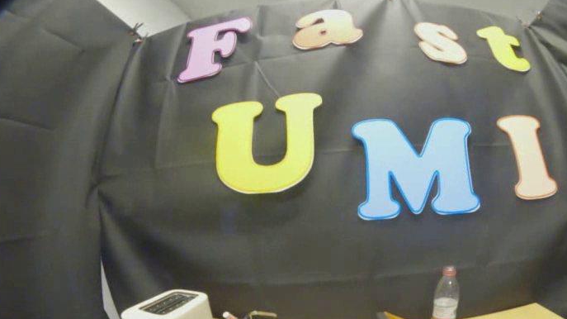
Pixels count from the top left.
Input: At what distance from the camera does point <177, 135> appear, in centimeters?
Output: about 85.3 cm
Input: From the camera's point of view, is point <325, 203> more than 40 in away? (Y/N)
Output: N
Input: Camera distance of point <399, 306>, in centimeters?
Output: about 56.6 cm
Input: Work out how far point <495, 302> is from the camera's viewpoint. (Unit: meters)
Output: about 0.462 m
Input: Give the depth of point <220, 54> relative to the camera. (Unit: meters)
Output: about 0.940 m
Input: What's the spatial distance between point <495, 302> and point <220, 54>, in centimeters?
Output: about 133.3 cm
